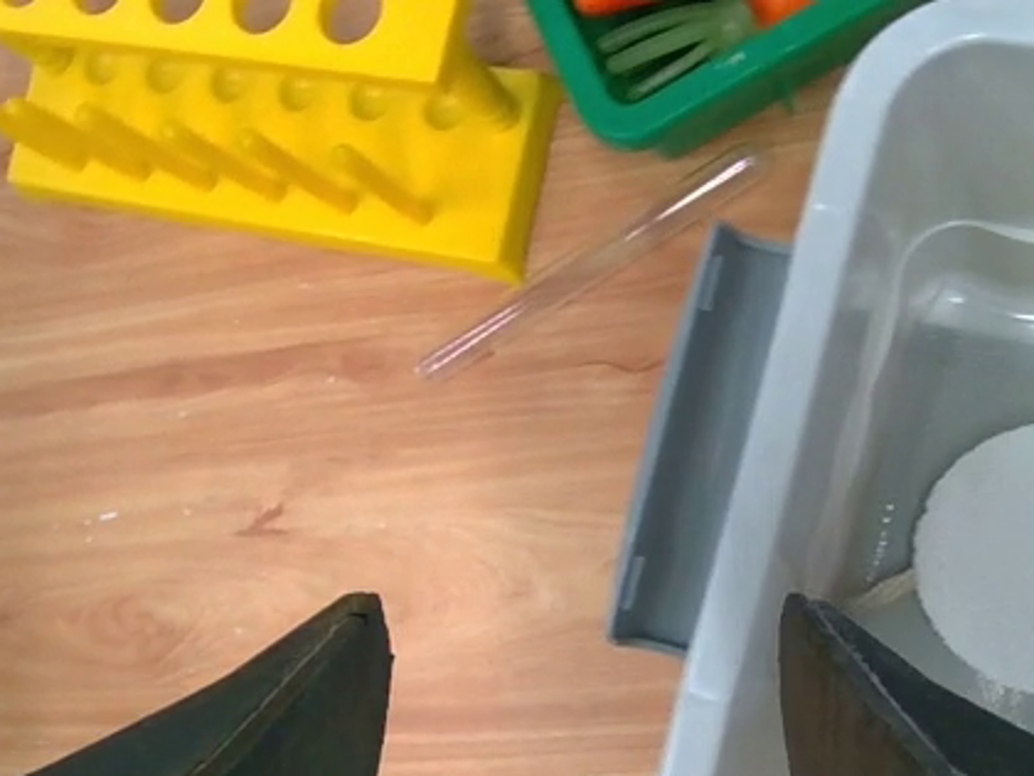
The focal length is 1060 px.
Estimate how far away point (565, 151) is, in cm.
39.7
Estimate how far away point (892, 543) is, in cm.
35.1
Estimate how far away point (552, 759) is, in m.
0.385
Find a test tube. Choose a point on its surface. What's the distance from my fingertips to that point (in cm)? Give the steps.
Where the fingertips would meet: at (540, 620), depth ≈ 14.9 cm
Test tube: at (705, 190), depth ≈ 38.1 cm
Ahead = object depth - fingertip depth = 38.1 - 14.9 = 23.2 cm
Right of the fingertips ≈ 5.0 cm
Down from the fingertips ≈ -12.7 cm
Total distance = √(ahead² + right² + down²) = √(23.2² + 5.0² + (-12.7)²) = 26.9 cm
